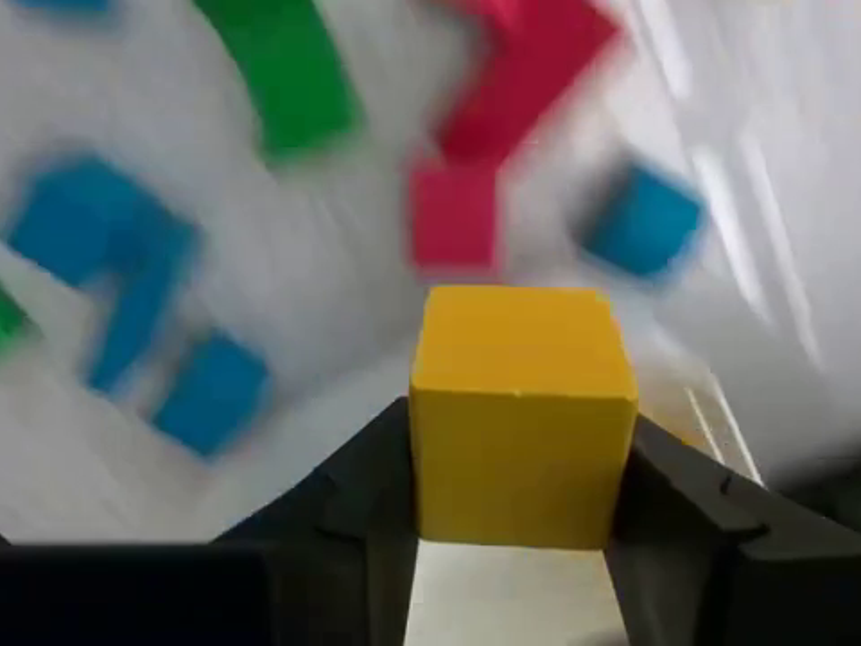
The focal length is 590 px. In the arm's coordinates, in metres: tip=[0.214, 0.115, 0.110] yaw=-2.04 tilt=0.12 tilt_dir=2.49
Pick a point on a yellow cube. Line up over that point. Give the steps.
Yellow cube: at (519, 413)
Going straight down, the gripper lands at: (506, 420)
Offset right in the image ≈ -0.001 m
Offset up in the image ≈ 0.021 m
Image right, in the arm's axes = (cos(yaw), sin(yaw)) = (cos(-2.04), sin(-2.04)) = (-0.452, -0.892)
Image up, in the arm's axes = (-sin(yaw), cos(yaw)) = (0.892, -0.452)
Move = offset right × image right + offset up × image up = -0.001 × (-0.452, -0.892) + 0.021 × (0.892, -0.452) = (0.019, -0.009) m
Goal = tip + move = (0.214, 0.115) + (0.019, -0.009) = (0.233, 0.106) m
Distance to move = √(0.019² + (-0.009)²) = 0.021 m
Already lined up (within 0.02 m)? 0.021 ≥ 0.02, so no
